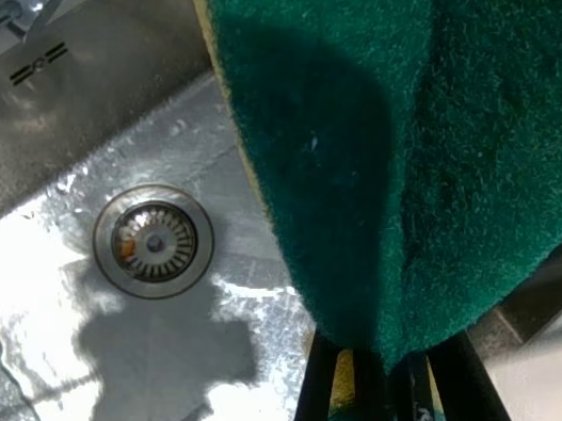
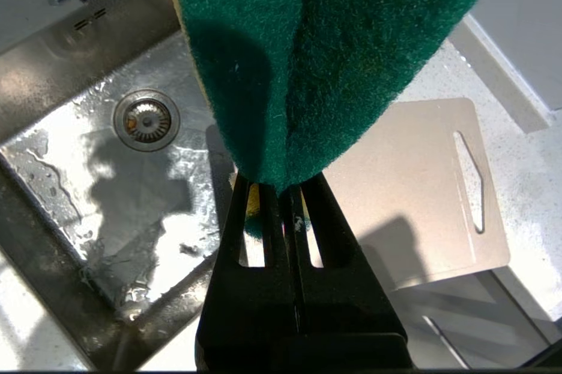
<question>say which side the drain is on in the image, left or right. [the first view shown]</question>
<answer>Left.</answer>
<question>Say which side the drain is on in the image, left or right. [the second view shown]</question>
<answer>Left.</answer>
